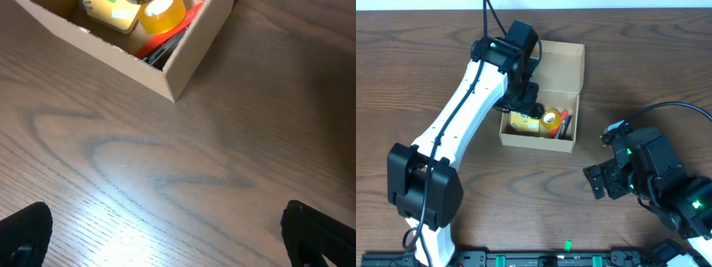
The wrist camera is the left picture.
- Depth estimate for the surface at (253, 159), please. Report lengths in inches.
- 10.9 in
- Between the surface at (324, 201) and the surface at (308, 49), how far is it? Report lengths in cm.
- 17.1 cm
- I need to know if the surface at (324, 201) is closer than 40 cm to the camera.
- yes
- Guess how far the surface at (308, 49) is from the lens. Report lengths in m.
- 0.286 m
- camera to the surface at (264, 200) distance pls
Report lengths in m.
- 0.271 m
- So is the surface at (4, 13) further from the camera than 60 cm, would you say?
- no
